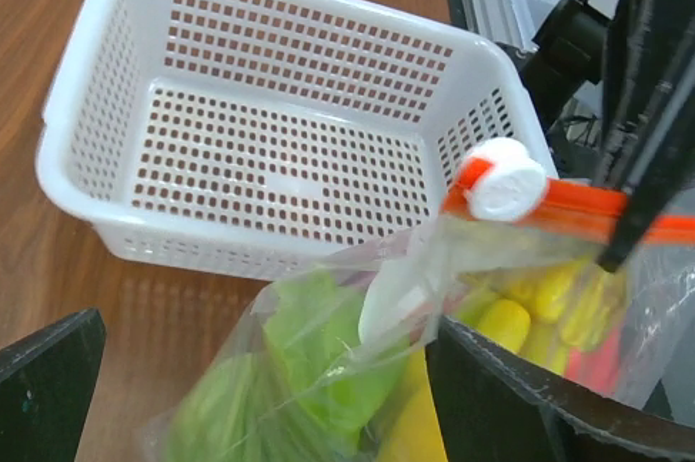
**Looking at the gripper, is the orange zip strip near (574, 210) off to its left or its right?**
My answer: right.

